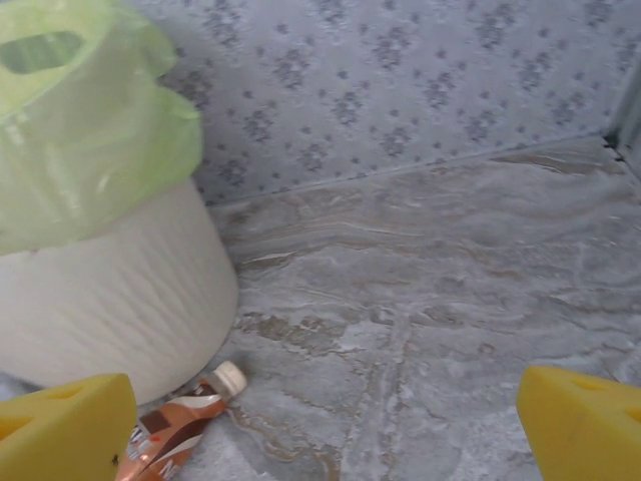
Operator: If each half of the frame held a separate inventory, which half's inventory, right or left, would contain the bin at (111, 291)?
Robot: left
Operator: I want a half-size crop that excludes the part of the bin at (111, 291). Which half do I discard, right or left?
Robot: left
